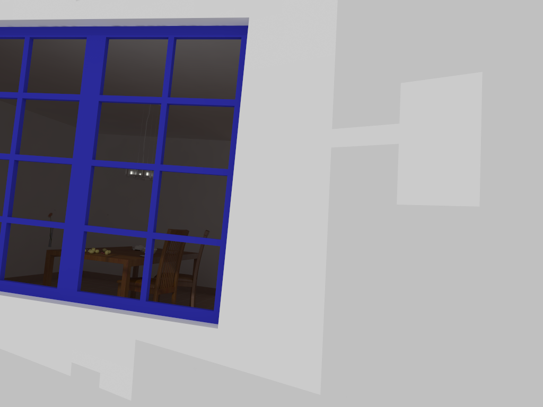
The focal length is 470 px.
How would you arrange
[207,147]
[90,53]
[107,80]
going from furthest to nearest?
[207,147] > [107,80] > [90,53]

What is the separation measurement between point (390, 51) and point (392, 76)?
0.35ft

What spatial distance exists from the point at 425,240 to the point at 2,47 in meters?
3.93

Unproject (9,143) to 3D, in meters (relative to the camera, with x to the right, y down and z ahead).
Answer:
(-3.61, -0.83, 6.48)

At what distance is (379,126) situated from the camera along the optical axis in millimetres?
2006

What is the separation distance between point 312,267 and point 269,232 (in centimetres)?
24

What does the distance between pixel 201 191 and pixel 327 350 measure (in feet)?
19.6

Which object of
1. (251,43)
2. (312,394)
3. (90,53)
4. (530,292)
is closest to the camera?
(530,292)

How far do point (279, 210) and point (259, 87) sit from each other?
22.5 inches

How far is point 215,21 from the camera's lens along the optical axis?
2260mm

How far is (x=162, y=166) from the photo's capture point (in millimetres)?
2317

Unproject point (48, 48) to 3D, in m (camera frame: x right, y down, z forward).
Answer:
(-1.88, -1.31, 3.97)

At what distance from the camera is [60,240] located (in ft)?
25.1

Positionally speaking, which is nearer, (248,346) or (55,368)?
(248,346)

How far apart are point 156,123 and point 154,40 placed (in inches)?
132

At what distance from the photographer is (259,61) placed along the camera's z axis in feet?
7.05

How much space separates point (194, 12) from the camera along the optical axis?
7.35 ft

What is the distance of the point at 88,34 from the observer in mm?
2463

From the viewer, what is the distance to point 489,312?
1860 millimetres

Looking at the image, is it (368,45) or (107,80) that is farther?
(107,80)

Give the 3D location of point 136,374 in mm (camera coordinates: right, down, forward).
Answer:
(-629, 794, 2184)

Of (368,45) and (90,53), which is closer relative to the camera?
(368,45)

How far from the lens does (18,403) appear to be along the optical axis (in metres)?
2.32
